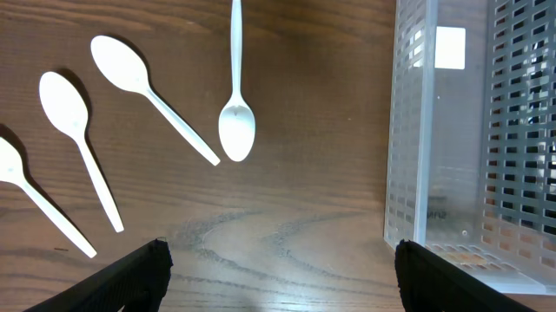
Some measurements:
How much lateral travel brings the tool tip in line with the spoon at pixel (122, 68)?
(A) 15.9 cm left (B) 15.9 cm right
-> A
Estimate the left/right move needed to align the gripper with the white basket at pixel (472, 191).
(A) 21.1 cm right (B) 21.1 cm left
-> A
If we only count the gripper's forward direction, how far is the spoon at pixel (122, 68) from the fingertips?
(A) 7.8 cm (B) 4.6 cm (C) 22.2 cm (D) 13.1 cm
-> C
What is the projected distance from the fingertips to the white basket at pixel (472, 191) along the approach direction?
(A) 33.9 cm (B) 18.9 cm
-> B
